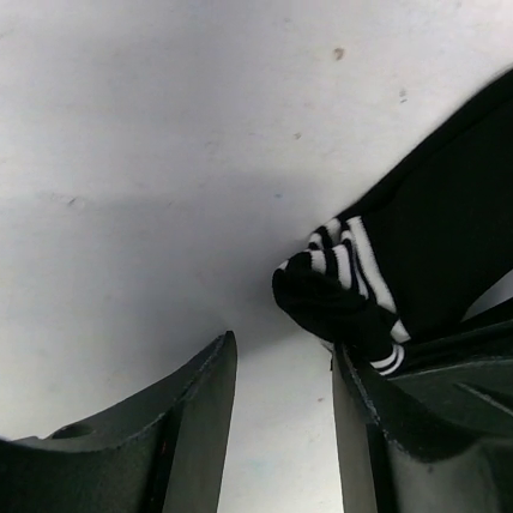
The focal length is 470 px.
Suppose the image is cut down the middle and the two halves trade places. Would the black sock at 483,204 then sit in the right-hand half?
No
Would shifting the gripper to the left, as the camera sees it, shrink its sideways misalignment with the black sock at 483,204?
No
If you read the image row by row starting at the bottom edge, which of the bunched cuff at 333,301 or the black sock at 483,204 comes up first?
The bunched cuff
